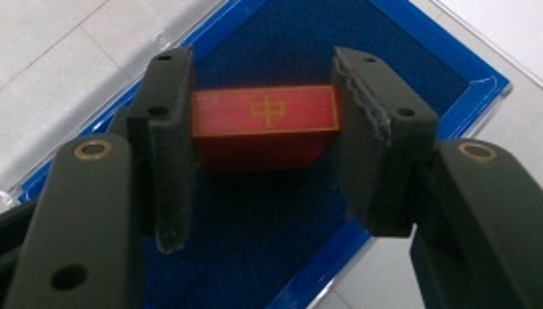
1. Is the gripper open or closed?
Partly open, around an object.
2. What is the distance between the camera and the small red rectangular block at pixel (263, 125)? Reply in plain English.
It's 0.102 meters away.
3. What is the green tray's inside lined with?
The tray is blue, not green.
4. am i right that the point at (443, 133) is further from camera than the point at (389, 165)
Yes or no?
yes
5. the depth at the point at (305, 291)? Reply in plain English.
0.125 meters.
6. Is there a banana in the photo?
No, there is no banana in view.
